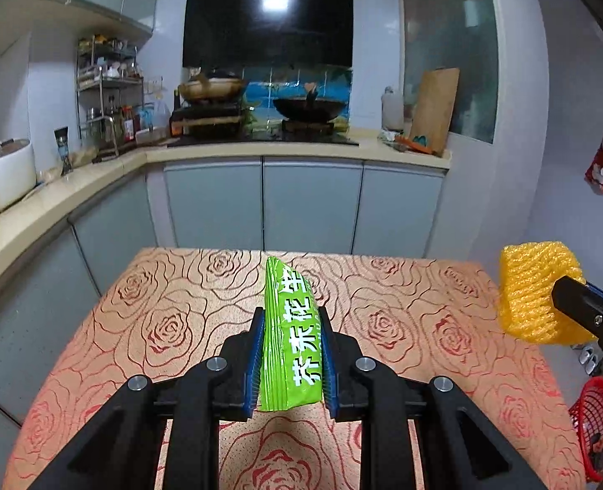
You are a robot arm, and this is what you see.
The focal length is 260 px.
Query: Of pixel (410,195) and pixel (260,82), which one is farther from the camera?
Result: Pixel (260,82)
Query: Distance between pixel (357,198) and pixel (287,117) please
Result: Around 45.9 cm
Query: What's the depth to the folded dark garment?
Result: Not in the image
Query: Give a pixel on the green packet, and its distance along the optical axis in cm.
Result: (290,335), 8.9 cm
